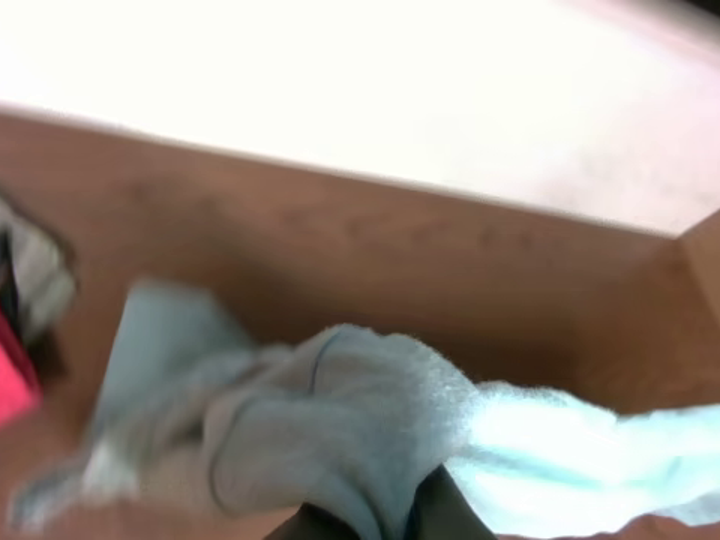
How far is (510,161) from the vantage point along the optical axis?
0.773 m

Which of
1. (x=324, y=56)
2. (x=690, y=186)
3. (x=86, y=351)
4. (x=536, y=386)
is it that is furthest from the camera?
(x=690, y=186)

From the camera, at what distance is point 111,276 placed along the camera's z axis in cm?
56.3

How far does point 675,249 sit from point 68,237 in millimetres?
1138

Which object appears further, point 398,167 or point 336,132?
point 398,167

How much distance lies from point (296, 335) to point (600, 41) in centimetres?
53.8

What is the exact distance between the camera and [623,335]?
83.5 centimetres

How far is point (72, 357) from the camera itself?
506mm

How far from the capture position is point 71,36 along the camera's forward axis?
1.750 ft

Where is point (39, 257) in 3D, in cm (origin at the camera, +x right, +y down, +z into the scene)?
(-30.6, -1.2, 47.9)

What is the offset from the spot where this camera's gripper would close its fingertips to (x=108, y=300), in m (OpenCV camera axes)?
(-0.279, 0.000, 0.452)

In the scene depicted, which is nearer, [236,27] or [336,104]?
[236,27]

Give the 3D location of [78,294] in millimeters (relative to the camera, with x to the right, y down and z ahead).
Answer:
(-304, 27, 539)

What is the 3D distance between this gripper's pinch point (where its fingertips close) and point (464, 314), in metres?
0.648

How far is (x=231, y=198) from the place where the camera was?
677mm

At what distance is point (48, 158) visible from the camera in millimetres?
609

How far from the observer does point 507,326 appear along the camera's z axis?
0.744 meters

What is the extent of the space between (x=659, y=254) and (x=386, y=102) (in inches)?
28.86

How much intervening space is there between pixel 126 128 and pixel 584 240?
31.68 inches

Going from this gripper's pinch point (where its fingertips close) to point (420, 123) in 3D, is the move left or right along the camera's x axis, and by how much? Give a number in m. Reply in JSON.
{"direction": "right", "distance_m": 0.083}

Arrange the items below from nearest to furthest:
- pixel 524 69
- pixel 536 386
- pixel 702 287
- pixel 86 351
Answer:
1. pixel 86 351
2. pixel 524 69
3. pixel 536 386
4. pixel 702 287

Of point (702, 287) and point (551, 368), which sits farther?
point (702, 287)

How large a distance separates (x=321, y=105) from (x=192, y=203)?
0.212 metres

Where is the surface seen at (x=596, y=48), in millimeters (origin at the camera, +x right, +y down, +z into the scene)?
(307, -288, 614)

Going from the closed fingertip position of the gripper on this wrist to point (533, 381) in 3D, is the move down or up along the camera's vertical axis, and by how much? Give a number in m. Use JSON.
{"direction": "down", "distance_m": 0.131}

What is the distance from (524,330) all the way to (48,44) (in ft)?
2.351

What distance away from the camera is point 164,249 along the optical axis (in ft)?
1.976
